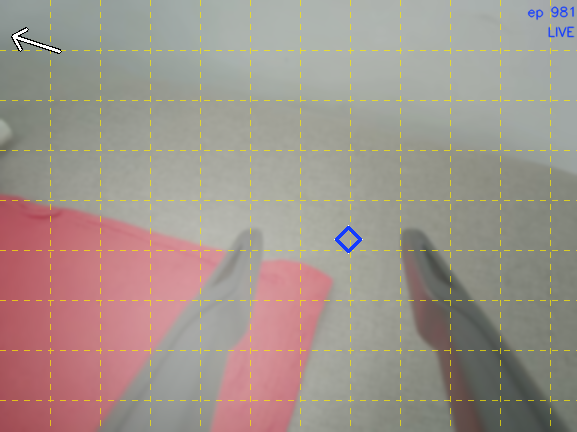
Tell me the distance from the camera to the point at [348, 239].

The camera is separated from the point at [348, 239] by 26.5cm.

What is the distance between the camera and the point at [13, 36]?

The point at [13, 36] lies at roughly 61.4cm from the camera.

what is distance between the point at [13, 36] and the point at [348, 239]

As the crow flies, the point at [13, 36] to the point at [348, 239] is 68.7cm.

